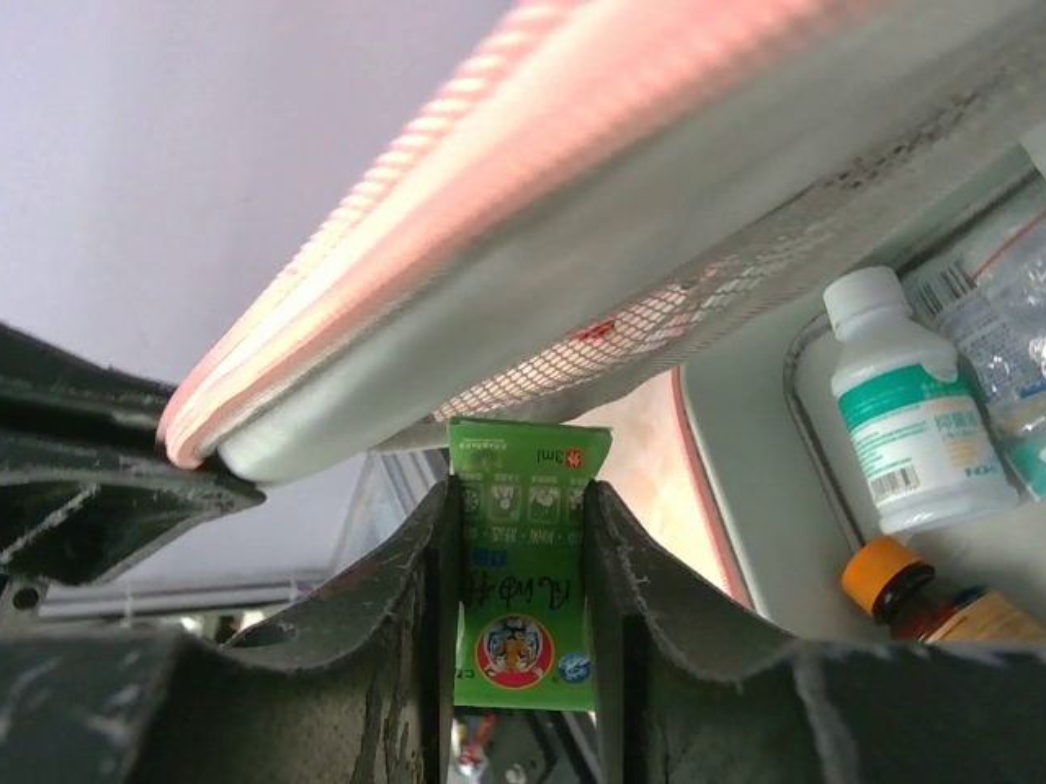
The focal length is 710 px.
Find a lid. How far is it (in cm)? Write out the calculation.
Position in the image: (865, 293)
Opposite edges: (827, 313), (901, 287)
Apparent span = √((901 - 827)² + (313 - 287)²) = 78 px
Physical span ≈ 3.0 cm
Depth = focal length · physical span / apparent span = 710 · 3.0 / 78 = 27.3 cm
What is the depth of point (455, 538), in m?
0.119
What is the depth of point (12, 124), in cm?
47.0
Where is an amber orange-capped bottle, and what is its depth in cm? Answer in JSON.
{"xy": [934, 611], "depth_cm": 25.2}
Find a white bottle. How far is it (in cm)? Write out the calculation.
Position in the image: (914, 423)
Opposite edges: (864, 270), (952, 521)
Apparent span = √((952 - 864)² + (521 - 270)²) = 266 px
Physical span ≈ 10.3 cm
Depth = focal length · physical span / apparent span = 710 · 10.3 / 266 = 27.5 cm
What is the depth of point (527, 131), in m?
0.081
